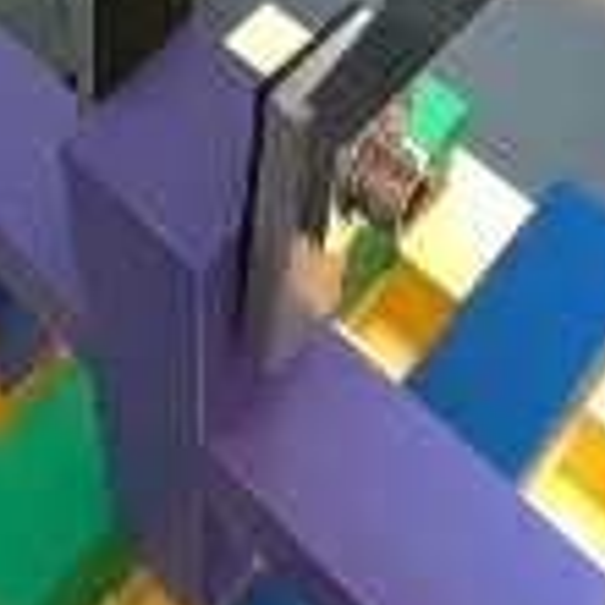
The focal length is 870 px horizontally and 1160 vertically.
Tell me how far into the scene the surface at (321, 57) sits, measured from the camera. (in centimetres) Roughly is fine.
11 centimetres
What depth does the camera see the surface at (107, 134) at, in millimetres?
134 millimetres
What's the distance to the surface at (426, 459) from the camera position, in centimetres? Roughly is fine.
15 centimetres
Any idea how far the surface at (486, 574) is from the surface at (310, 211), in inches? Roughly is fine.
2 inches
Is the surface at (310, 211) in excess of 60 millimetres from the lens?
yes
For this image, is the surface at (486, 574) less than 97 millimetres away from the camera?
no
